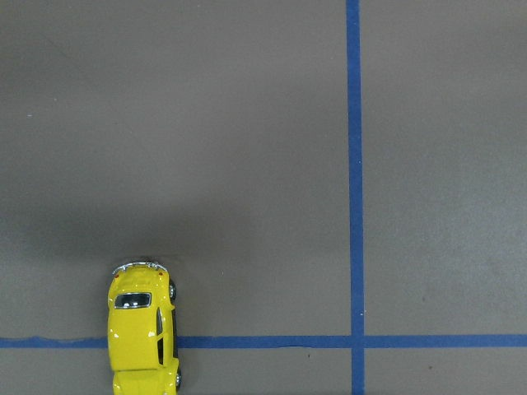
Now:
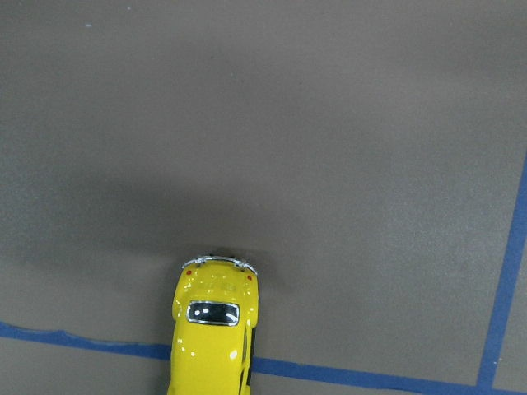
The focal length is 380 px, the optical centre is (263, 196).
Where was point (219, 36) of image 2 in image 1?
[120, 108]
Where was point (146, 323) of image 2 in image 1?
[96, 322]
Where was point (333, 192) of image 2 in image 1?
[217, 204]
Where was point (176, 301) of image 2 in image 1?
[109, 298]
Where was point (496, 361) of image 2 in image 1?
[362, 313]
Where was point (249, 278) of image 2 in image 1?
[161, 274]
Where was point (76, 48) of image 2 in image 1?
[24, 132]
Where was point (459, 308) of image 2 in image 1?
[326, 276]
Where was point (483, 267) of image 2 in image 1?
[337, 242]
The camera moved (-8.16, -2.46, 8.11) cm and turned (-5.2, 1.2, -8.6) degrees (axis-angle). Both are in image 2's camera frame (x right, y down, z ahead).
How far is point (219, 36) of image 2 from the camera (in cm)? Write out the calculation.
In image 1: (120, 108)
Lens distortion: small
Without the rotation = (120, 108) rotated by (5.2, -1.2, 8.6) degrees = (125, 48)
Shift in x = 125 - 219 = -94 px
Pixels from centre = 125 - 263 = -138 px
Depth = (focal length · move right - pixels from centre · move ahead) / shift = (380 · (-8.16) - (-138) · 8.11) / (-94) = (-3100.8 - (-1119.18)) / (-94) = -1981.62 / (-94) = 21.1 cm
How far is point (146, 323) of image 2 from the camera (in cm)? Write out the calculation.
In image 1: (96, 322)
Lens distortion: small
Without the rotation = (96, 322) rotated by (5.2, -1.2, 8.6) degrees = (76, 260)
Shift in x = 76 - 146 = -70 px
Pixels from centre = 76 - 263 = -187 px
Depth = (focal length · move right - pixels from centre · move ahead) / shift = (380 · (-8.16) - (-187) · 8.11) / (-70) = (-3100.8 - (-1516.57)) / (-70) = -1584.23 / (-70) = 22.6 cm
